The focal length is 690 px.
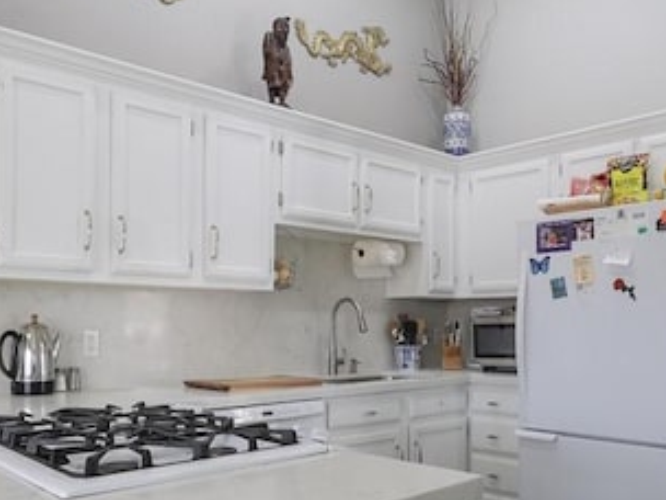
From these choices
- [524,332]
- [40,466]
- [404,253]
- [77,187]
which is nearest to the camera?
[40,466]

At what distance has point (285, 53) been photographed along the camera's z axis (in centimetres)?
349

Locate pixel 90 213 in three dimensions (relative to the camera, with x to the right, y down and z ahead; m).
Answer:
(-0.91, -0.13, 2.62)

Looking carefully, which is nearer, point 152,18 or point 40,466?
point 40,466

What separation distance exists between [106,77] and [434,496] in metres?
2.23

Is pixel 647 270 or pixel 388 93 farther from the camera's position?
pixel 388 93

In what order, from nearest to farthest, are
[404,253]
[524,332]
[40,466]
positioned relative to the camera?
[40,466]
[524,332]
[404,253]

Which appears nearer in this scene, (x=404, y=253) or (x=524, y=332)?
(x=524, y=332)

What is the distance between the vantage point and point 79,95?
2.64 metres

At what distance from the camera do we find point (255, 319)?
3488mm

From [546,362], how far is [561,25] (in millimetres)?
2194

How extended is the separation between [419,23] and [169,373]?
2.86 m

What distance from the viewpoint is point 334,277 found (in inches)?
153

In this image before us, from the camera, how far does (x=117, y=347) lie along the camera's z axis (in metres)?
2.96

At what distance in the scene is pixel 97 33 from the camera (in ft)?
10.1

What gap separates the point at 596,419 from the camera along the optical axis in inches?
114

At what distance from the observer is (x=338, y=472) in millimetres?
1135

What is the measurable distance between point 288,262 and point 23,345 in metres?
1.46

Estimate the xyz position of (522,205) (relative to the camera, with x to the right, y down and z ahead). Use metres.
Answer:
(1.05, -0.24, 3.85)

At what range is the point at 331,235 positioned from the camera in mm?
3688

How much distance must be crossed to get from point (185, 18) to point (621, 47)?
93.6 inches

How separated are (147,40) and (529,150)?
2.04 meters

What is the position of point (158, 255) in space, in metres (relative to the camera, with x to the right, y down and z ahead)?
(-0.70, 0.03, 2.81)
